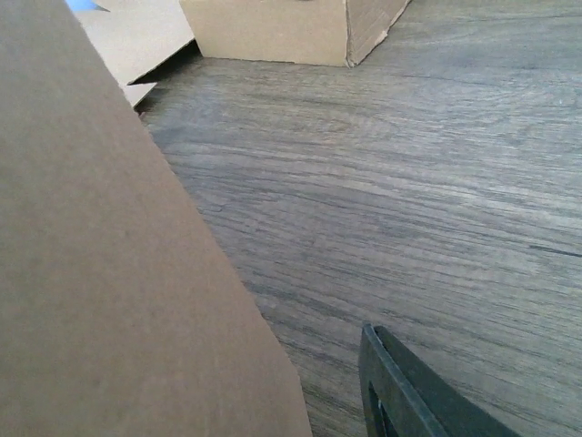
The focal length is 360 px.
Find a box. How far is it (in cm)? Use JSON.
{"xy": [320, 32], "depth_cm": 29.5}
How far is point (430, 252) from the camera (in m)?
0.182
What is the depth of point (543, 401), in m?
0.133
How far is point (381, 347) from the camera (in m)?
0.079
